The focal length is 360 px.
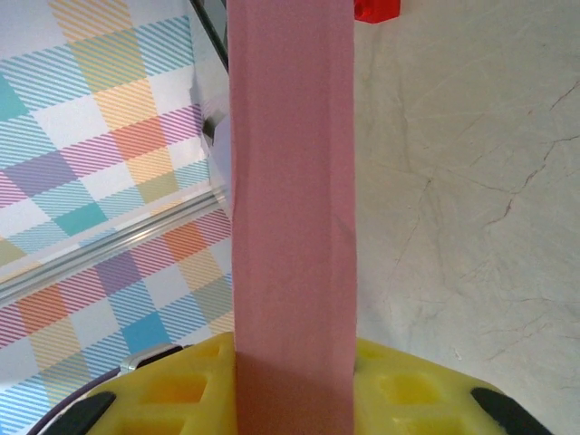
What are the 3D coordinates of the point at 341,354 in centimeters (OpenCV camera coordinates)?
(1.1, 2.8, 7.3)

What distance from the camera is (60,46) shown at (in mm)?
459

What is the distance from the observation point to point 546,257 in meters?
0.189

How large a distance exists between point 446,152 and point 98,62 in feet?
1.639

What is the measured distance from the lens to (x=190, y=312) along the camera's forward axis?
84.5cm

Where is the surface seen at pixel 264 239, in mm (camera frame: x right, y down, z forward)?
(-5, 4, 74)

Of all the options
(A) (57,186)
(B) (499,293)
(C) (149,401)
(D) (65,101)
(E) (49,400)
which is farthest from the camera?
(E) (49,400)

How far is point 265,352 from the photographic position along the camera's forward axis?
0.075m

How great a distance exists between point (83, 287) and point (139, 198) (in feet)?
0.840

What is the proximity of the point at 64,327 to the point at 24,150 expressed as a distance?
436 millimetres

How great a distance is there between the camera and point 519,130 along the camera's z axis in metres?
0.171

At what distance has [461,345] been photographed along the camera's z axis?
0.939 feet

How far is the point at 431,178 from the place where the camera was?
0.771 feet

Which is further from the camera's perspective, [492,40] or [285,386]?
[492,40]

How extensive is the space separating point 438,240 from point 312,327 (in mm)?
211

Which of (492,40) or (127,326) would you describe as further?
(127,326)

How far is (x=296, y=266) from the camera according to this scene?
0.074 metres

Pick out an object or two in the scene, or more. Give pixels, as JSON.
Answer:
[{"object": "red block", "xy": [376, 10]}]
